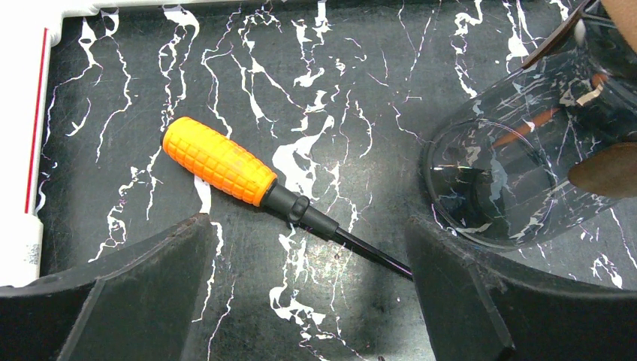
1. How far do I shift left or right to line up with the orange screwdriver? A rough figure will do. Answer in a sentence.
The arm's lateral step to align the jaws with the orange screwdriver is 2 inches to the left.
2. Is the orange screwdriver still farther away than 0.9 inches along the line the tool tip is pointing? Write 1 for yes and 0 for no.
1
